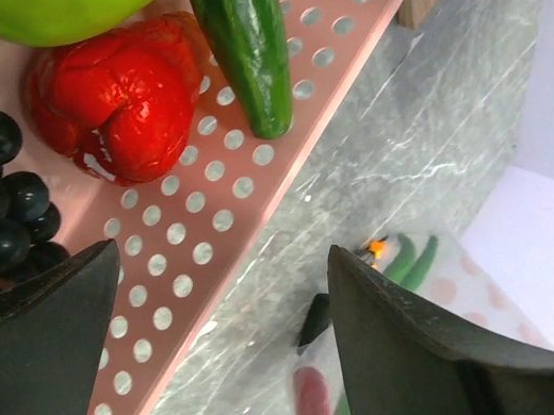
The depth of pixel [160, 125] is 14.8cm.
Seen from the camera, pixel [404, 14] lies at a depth of 34.4cm.
In the depth comparison of pixel [257, 280] and the pink perforated plastic basket near [217, 205], the closer one is the pink perforated plastic basket near [217, 205].
The depth of pixel [199, 40] is 18.2cm.
The depth of pixel [486, 42] is 52.8cm.
Between pixel [41, 326] and pixel [199, 120], the one closer to the camera is pixel [41, 326].
